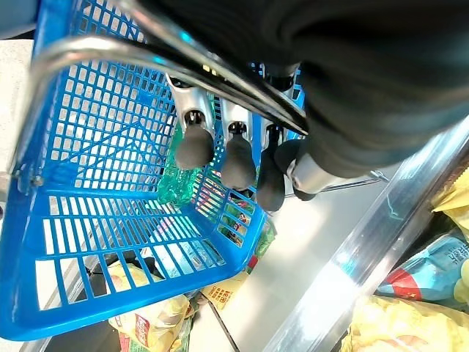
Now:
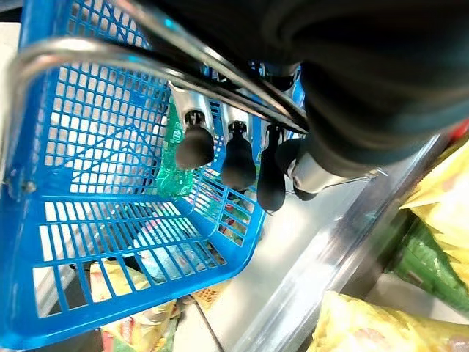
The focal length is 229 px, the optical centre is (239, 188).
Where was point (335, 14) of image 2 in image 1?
on the gripper
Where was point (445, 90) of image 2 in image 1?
on the gripper
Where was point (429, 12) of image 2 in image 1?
on the gripper
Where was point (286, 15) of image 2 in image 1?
on the gripper
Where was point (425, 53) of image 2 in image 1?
on the gripper
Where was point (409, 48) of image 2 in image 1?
on the gripper
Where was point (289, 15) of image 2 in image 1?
on the gripper
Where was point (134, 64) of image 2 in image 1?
on the gripper
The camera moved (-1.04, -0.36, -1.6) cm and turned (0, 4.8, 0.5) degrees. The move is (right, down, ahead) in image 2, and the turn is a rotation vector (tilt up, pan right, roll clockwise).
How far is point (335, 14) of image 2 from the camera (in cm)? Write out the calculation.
Same point in image 1: it moves with the camera, so can't triangulate
Depth by eye ≈ 4.7 cm
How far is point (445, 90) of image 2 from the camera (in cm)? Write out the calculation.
Same point in image 1: it moves with the camera, so can't triangulate
Depth by eye ≈ 4.7 cm
